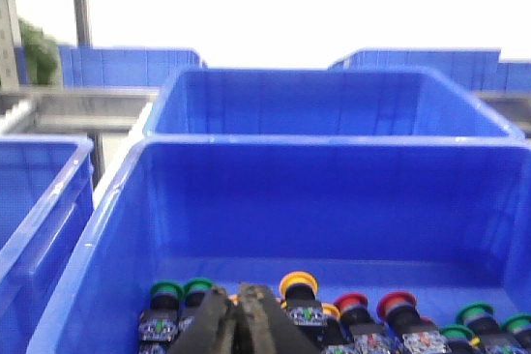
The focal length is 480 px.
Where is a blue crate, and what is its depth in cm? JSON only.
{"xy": [9, 200], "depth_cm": 53.8}
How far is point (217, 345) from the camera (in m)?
0.084
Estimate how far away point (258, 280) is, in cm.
54.7
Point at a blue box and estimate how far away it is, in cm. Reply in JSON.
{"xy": [390, 102], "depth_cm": 77.3}
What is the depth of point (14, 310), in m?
0.341
